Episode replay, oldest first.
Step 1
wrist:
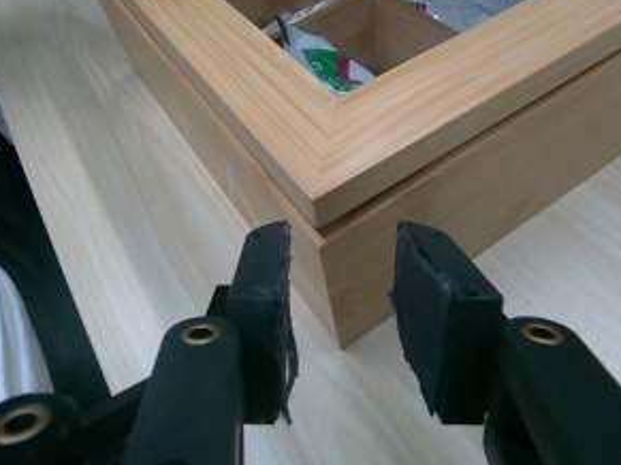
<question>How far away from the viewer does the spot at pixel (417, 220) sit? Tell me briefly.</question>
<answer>Close to 0.134m.</answer>
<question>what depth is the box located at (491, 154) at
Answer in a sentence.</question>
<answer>It's roughly 0.133m from the lens.</answer>
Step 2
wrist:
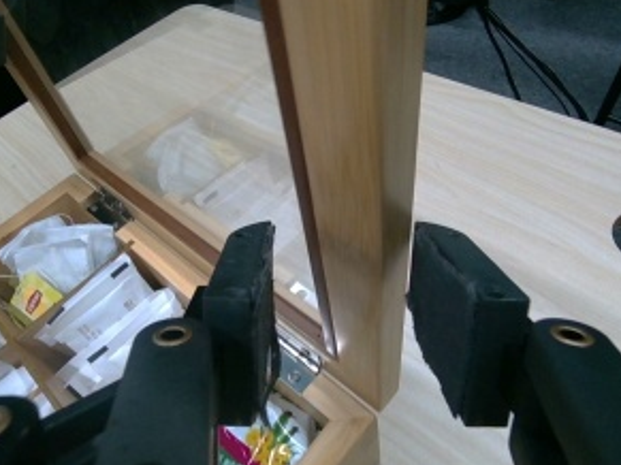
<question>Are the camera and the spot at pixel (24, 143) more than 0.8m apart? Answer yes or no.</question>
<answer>no</answer>
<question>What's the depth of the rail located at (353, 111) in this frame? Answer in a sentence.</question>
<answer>The camera is 0.073m from the rail located at (353, 111).</answer>
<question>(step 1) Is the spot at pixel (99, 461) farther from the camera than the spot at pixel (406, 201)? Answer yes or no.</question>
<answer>no</answer>
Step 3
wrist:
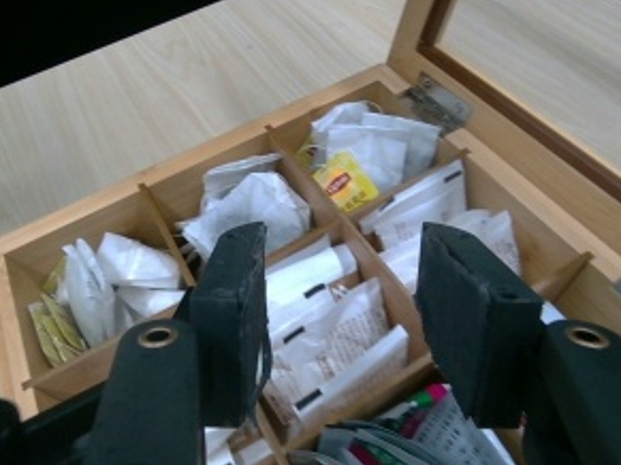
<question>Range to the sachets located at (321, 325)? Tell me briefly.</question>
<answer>Approximately 0.184m.</answer>
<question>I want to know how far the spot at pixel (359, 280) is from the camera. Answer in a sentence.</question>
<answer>I'd estimate 0.207m.</answer>
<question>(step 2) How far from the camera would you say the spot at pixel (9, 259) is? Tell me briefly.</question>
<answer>Looks like 0.245m.</answer>
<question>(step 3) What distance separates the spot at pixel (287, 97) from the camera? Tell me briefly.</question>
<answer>Approximately 0.366m.</answer>
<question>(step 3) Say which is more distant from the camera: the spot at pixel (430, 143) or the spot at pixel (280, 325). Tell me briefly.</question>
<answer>The spot at pixel (430, 143), by depth.</answer>
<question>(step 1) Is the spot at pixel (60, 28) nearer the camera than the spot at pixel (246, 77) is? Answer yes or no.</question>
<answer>no</answer>
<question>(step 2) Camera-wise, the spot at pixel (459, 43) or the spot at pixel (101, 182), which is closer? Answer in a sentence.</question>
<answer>I'd say the spot at pixel (101, 182).</answer>
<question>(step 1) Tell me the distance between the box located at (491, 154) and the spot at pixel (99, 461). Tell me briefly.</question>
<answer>Roughly 0.119m.</answer>
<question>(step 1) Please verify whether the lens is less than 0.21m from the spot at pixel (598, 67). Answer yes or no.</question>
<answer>yes</answer>
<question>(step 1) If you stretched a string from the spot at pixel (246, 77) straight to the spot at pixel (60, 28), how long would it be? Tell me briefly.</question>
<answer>Straight line: 0.290m.</answer>
